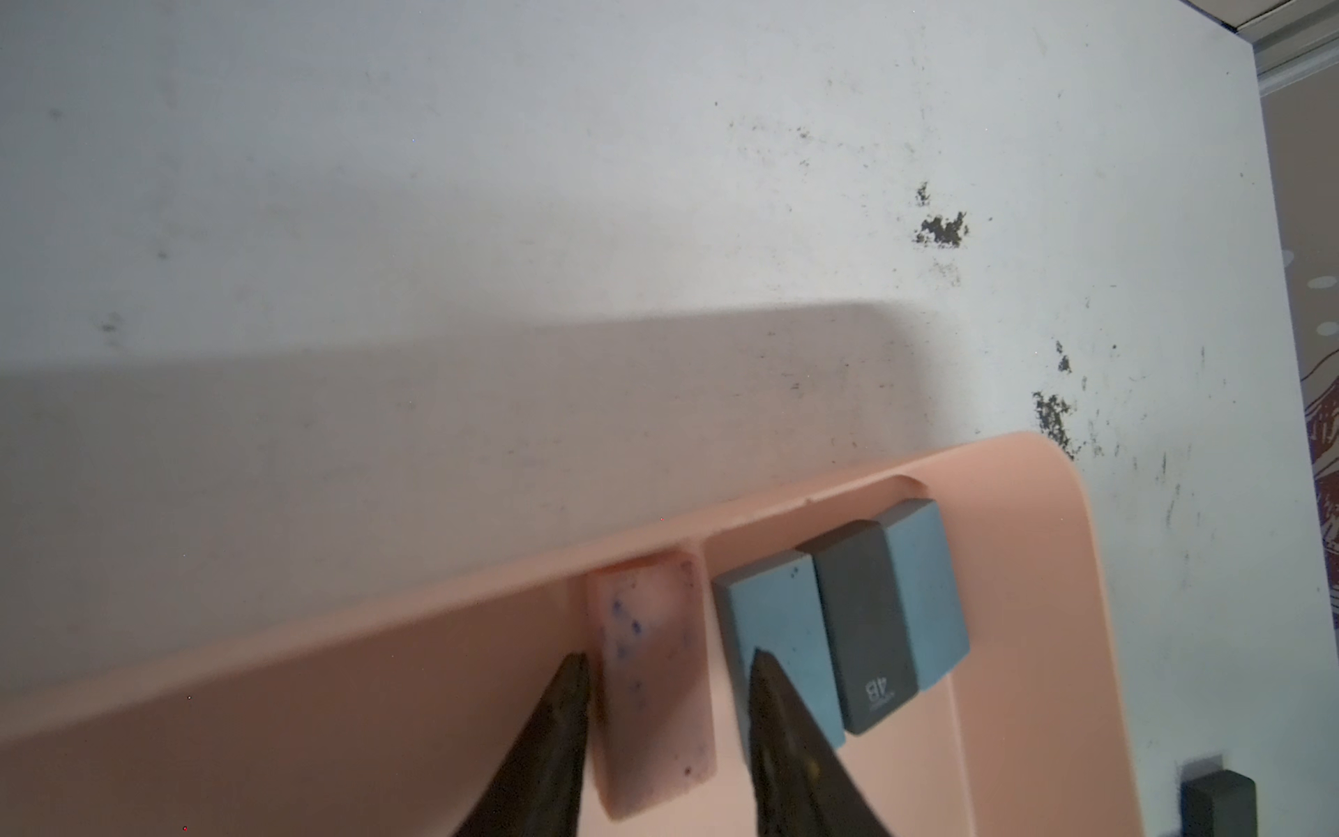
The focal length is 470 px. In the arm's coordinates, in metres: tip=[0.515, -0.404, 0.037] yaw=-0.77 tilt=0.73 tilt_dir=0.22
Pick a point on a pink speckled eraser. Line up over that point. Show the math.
Pink speckled eraser: at (653, 674)
Going straight down, the gripper lands at: (659, 668)
Gap right in the image ≈ -0.001 m
Gap up in the image ≈ -0.001 m
Image right, in the arm's axes = (cos(yaw), sin(yaw)) = (cos(-0.77), sin(-0.77)) = (0.718, -0.696)
Image up, in the arm's axes = (-sin(yaw), cos(yaw)) = (0.696, 0.718)
Move = gap right × image right + gap up × image up = -0.001 × (0.718, -0.696) + (-0.001) × (0.696, 0.718) = (-0.001, 0.000) m
New position = tip + move = (0.515, -0.404) + (-0.001, 0.000) = (0.514, -0.404) m
Distance to move = √((-0.001)² + 0.000²) = 0.001 m
Lined up to begin with (within 0.02 m)? 0.001 < 0.02, so yes
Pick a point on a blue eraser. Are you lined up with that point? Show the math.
Blue eraser: at (768, 623)
Going straight down, the gripper lands at: (659, 668)
Gap right in the image ≈ 0.028 m
Gap up in the image ≈ 0.005 m
Image right, in the arm's axes = (cos(yaw), sin(yaw)) = (cos(-0.77), sin(-0.77)) = (0.718, -0.696)
Image up, in the arm's axes = (-sin(yaw), cos(yaw)) = (0.696, 0.718)
Move = gap right × image right + gap up × image up = 0.028 × (0.718, -0.696) + 0.005 × (0.696, 0.718) = (0.024, -0.016) m
New position = tip + move = (0.515, -0.404) + (0.024, -0.016) = (0.539, -0.420) m
Distance to move = √(0.024² + (-0.016)²) = 0.029 m
Lined up (within 0.02 m)? 0.029 ≥ 0.02, so no
